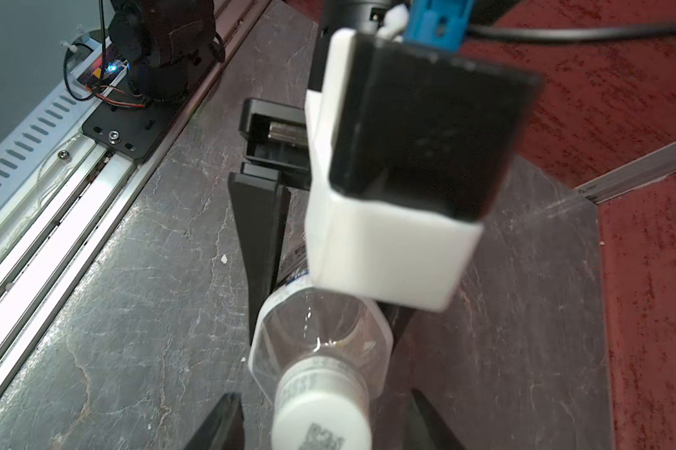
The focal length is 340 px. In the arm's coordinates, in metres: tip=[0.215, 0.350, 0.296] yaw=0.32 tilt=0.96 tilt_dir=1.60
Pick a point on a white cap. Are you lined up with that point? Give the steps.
White cap: pixel (321, 440)
Going straight down, the gripper lands at: (321, 412)
Gap right in the image: about 0.000 m
Gap up in the image: about -0.006 m
Image right, in the arm's axes = (cos(yaw), sin(yaw)) = (cos(0.32), sin(0.32)) = (0.949, 0.315)
Image up, in the arm's axes = (-sin(yaw), cos(yaw)) = (-0.315, 0.949)
Move = gap right * image right + gap up * image up = 0.000 * (0.949, 0.315) + (-0.006) * (-0.315, 0.949) = (0.002, -0.006) m
Goal = tip + move = (0.215, 0.350) + (0.002, -0.006) = (0.217, 0.344) m
Distance to move = sqrt(0.002^2 + (-0.006)^2) = 0.006 m
Lined up (within 0.02 m)? 0.006 < 0.02, so yes
